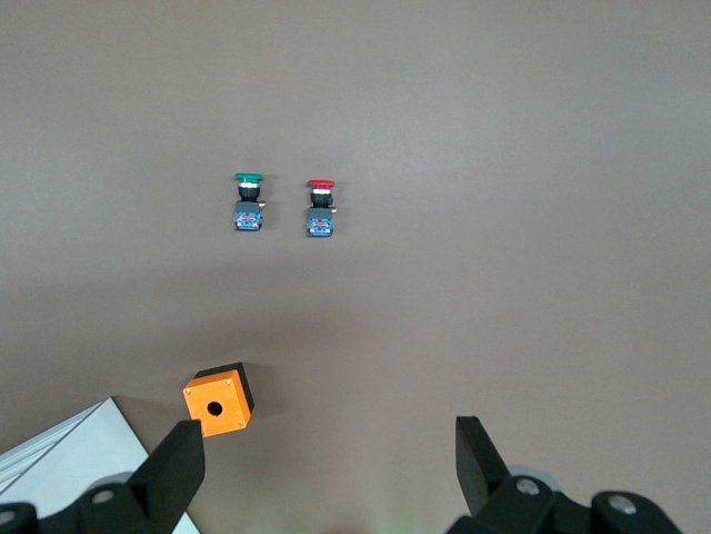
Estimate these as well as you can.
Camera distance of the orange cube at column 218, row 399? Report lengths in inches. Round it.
Around 24 inches.
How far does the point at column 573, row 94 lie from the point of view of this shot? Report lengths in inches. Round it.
Looks like 24 inches.
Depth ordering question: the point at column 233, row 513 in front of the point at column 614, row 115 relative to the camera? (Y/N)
N
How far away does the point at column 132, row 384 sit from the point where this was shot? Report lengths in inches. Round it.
26 inches from the camera.
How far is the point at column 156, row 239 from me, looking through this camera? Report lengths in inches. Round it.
25 inches from the camera.
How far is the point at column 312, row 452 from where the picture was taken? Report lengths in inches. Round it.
27 inches, roughly.
